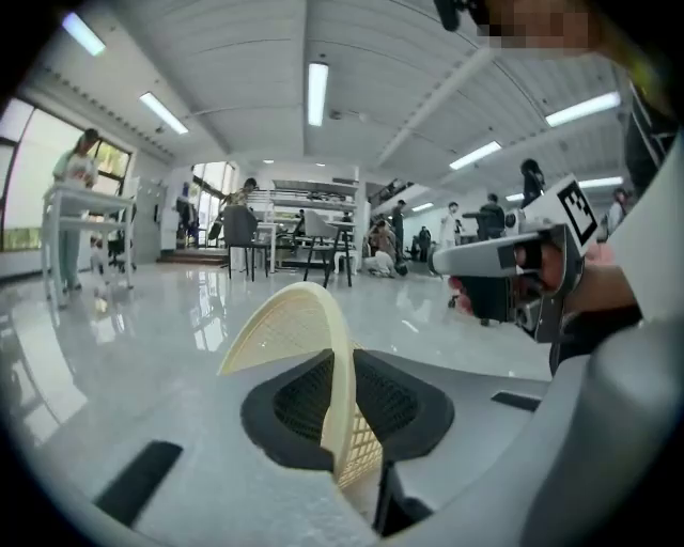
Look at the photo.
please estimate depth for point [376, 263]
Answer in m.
about 2.94 meters

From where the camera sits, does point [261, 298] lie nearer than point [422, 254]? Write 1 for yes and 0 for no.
1

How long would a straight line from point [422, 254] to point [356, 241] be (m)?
about 3.28 meters

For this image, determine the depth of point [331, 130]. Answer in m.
about 2.64 meters

